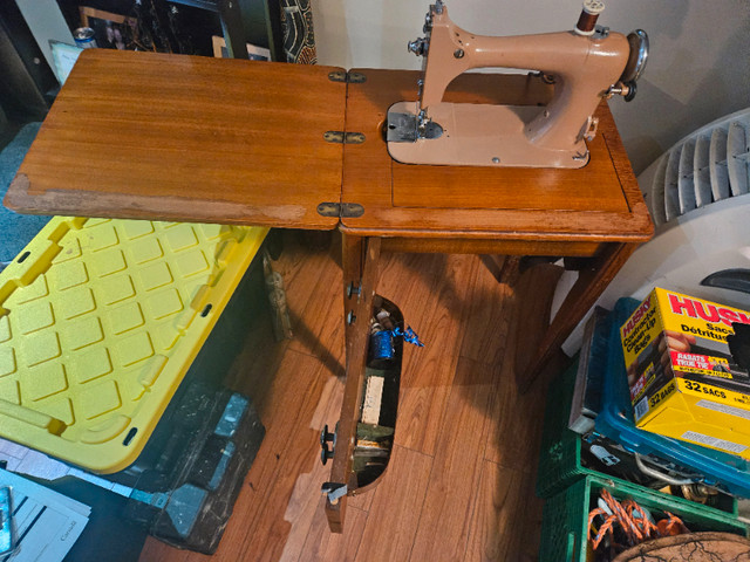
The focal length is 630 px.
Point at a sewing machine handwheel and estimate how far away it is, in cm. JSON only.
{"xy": [635, 56], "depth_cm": 101.3}
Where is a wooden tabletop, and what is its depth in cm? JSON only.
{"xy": [291, 162], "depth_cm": 111.3}
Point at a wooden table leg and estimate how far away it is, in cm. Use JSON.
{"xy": [354, 365], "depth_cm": 100.6}
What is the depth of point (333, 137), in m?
1.153
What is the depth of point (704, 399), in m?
1.014
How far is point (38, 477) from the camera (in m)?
1.342
